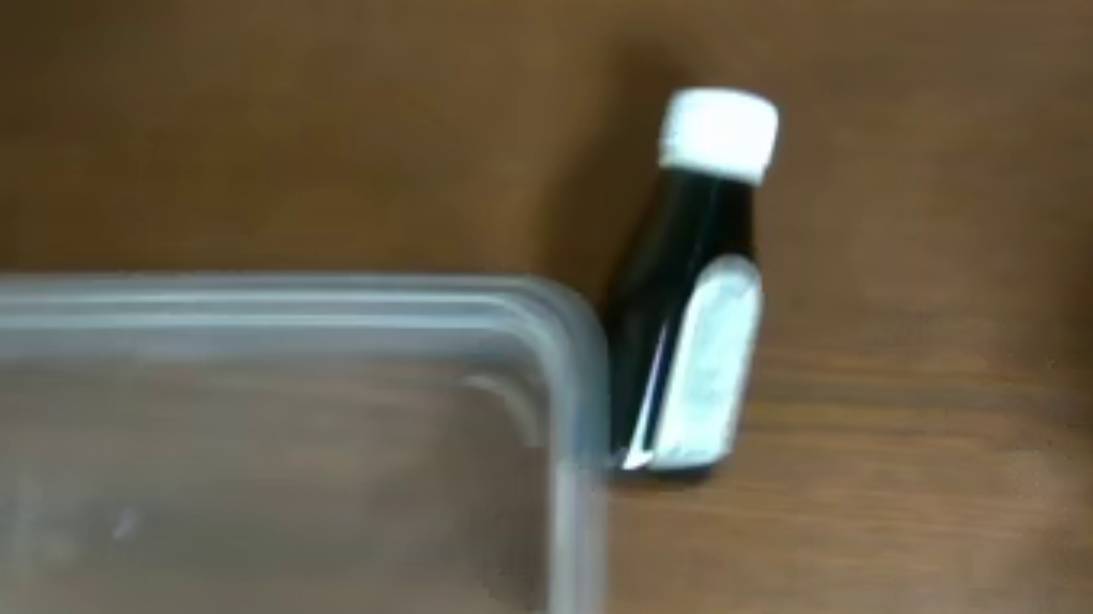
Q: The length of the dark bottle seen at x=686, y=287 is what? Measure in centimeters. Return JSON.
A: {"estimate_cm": 11.6}
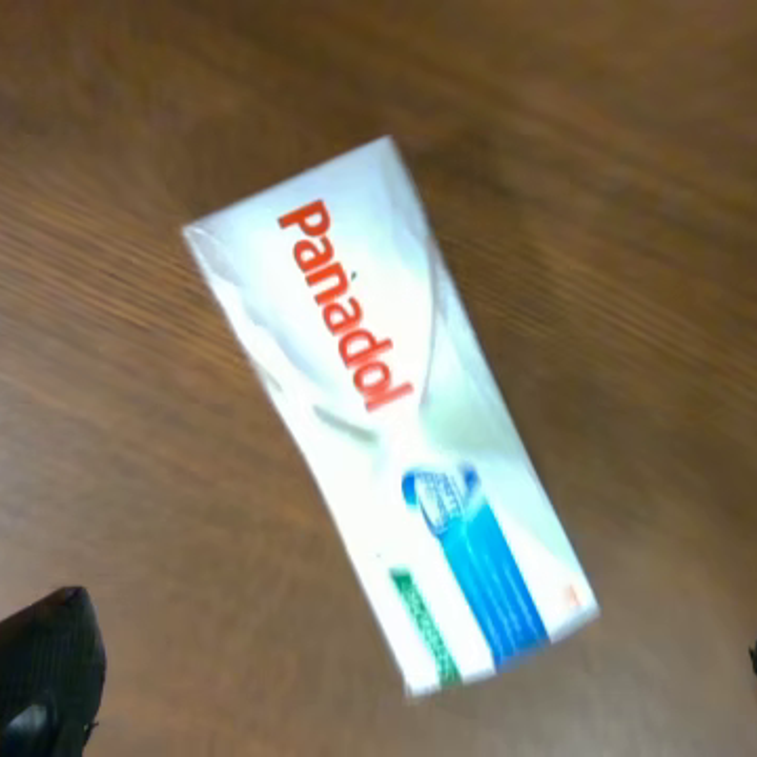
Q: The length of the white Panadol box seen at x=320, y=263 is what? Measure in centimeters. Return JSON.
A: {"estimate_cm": 12.0}
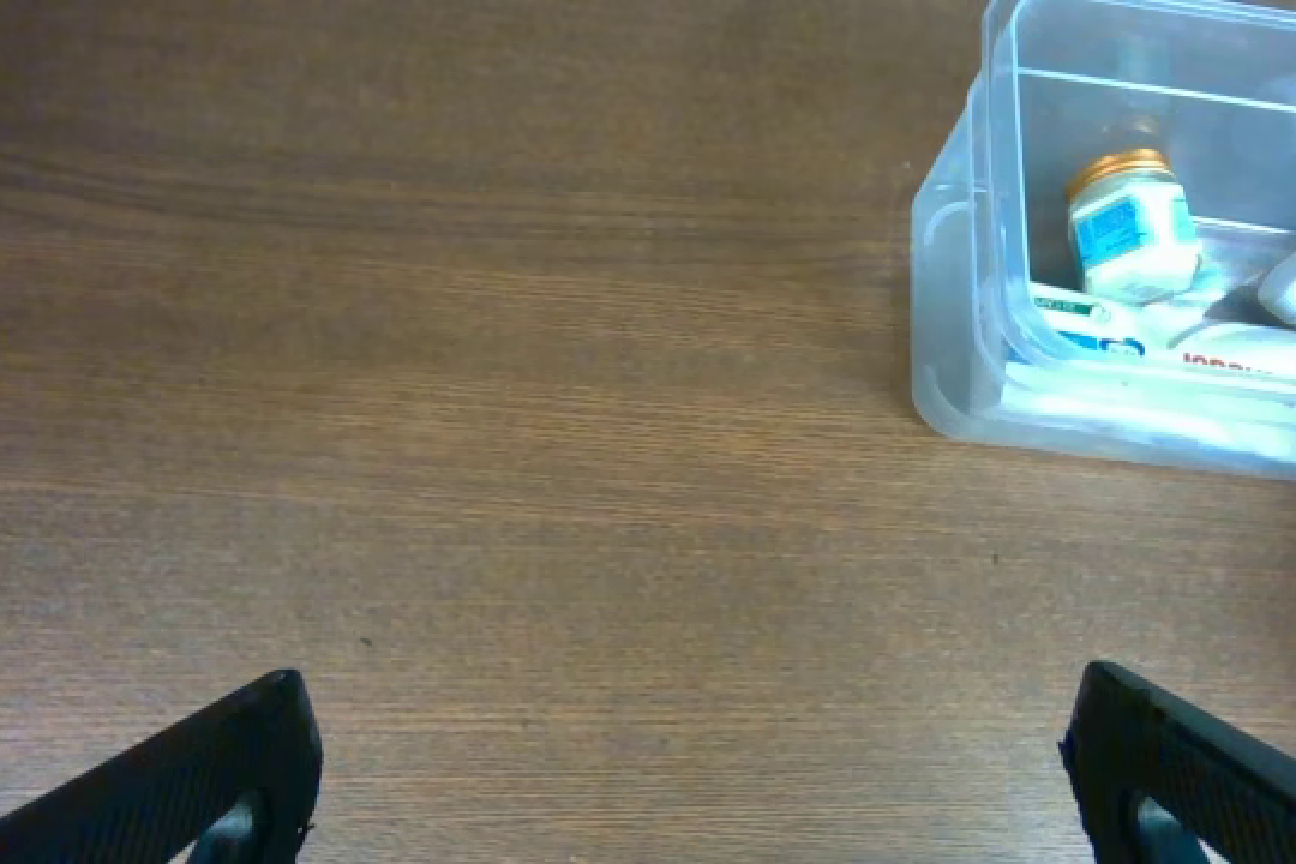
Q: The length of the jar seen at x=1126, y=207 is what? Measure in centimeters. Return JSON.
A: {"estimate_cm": 5.8}
